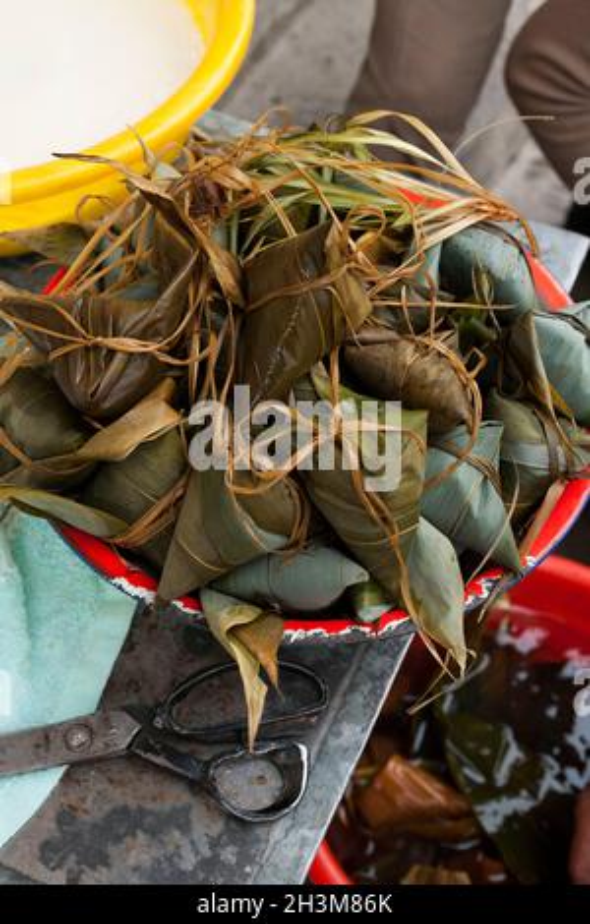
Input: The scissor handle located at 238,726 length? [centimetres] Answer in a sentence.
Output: The actual length of the scissor handle located at 238,726 is close to 9.7 cm.
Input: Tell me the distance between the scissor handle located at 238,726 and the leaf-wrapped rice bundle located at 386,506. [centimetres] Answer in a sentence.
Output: As the crow flies, the scissor handle located at 238,726 to the leaf-wrapped rice bundle located at 386,506 is 18.2 cm.
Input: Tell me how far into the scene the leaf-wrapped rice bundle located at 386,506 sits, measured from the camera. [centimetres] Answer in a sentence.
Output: The depth at the leaf-wrapped rice bundle located at 386,506 is 77.8 cm.
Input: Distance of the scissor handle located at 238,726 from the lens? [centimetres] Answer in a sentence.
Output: The camera sees the scissor handle located at 238,726 at a depth of 88.8 cm.
